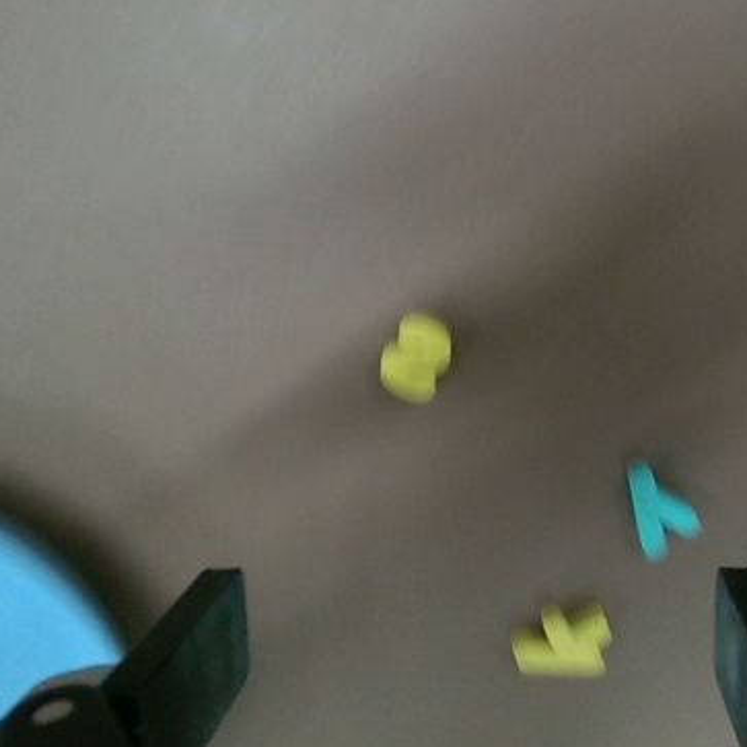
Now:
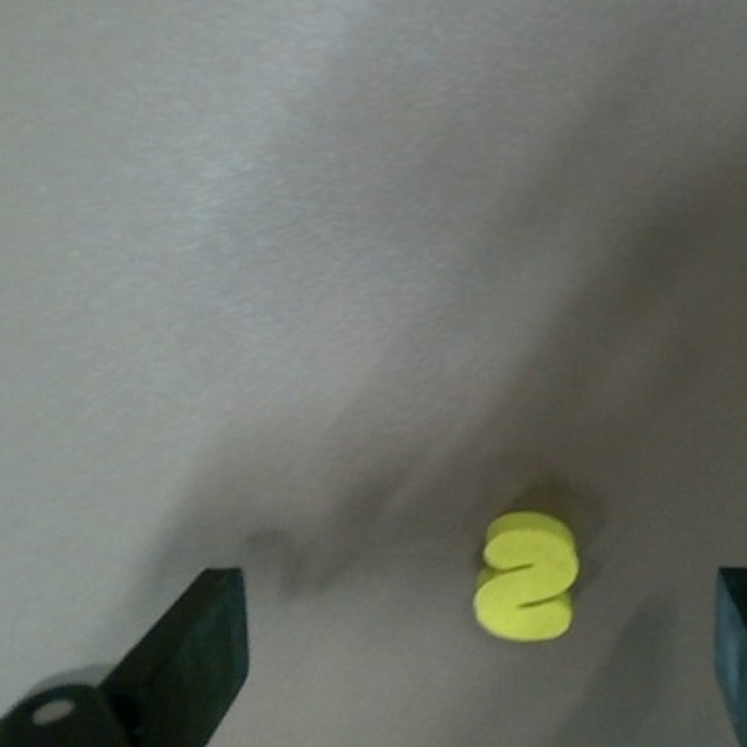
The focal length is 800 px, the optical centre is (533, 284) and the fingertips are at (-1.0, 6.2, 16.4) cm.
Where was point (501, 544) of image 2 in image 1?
[409, 330]
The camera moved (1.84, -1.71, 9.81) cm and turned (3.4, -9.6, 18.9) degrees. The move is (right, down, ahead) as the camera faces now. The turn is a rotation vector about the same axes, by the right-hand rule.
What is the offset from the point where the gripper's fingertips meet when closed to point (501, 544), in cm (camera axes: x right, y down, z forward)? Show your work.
In image 1: (409, 330)
Lens distortion: small
Corrected for the turn = (409, 330) rotated by (-3.4, 9.6, -18.9) degrees = (571, 392)
Parallax in y = 392 - 544 = -152 px
Pixels from centre = 392 - 284 = 108 px
Depth = (focal length * move down - pixels from centre * move ahead) / parallax = (800 * (-1.71) - 108 * 9.81) / (-152) = (-1368 - 1059.48) / (-152) = -2427.48 / (-152) = 16.0 cm
Right of the camera = (x - centre x) * depth / focal length = (501 - 533) * 16.0 / 800 = -0.6 cm
Down from the camera = (y - centre y) * depth / focal length = (544 - 284) * 16.0 / 800 = 5.2 cm
From the fingertips = (right, down, depth) - fingertips = (-0.6, 5.2, 16.0) - (-1.0, 6.2, 16.4) = (0.4, -1.0, -0.4) cm
Is that point where the fingertips would close? maybe
